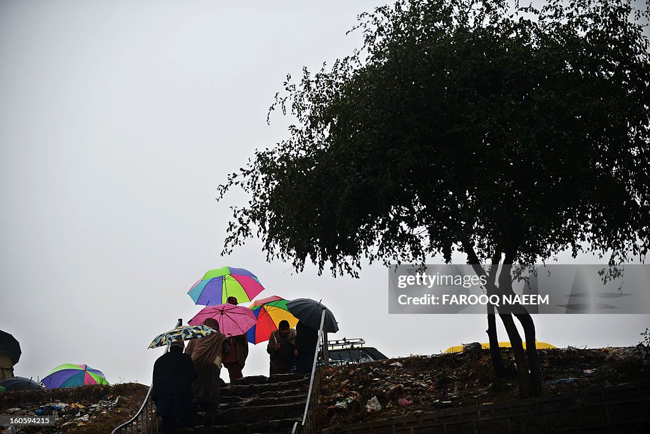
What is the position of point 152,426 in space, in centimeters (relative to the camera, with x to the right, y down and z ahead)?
(-314, 380, 1189)

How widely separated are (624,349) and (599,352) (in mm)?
551

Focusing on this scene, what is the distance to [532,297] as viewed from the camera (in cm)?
1412

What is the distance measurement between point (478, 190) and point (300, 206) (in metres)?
3.36

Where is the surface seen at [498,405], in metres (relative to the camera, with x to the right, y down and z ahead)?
(2.93, 3.18, 11.02)

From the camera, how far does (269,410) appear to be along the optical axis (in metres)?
12.0

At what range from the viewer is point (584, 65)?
11891mm

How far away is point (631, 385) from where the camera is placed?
10359mm

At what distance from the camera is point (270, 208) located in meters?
13.3

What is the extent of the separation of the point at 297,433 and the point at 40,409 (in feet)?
30.3

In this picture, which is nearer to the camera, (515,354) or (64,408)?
(515,354)

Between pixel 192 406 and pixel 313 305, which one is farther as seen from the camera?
pixel 313 305

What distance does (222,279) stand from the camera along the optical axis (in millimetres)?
15766

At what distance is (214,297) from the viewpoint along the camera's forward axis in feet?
50.9

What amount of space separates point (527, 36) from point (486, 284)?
4784 mm

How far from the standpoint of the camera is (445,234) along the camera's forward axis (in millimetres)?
12398

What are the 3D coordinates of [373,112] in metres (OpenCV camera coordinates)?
(0.88, -1.89, 11.86)

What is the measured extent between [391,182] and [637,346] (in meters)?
6.19

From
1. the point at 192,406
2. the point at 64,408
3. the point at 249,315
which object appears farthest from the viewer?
the point at 64,408

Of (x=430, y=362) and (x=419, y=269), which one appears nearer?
(x=419, y=269)

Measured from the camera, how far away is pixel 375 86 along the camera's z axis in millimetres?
12078

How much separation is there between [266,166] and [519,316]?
225 inches

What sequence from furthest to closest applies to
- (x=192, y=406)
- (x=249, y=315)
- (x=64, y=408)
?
(x=64, y=408), (x=249, y=315), (x=192, y=406)
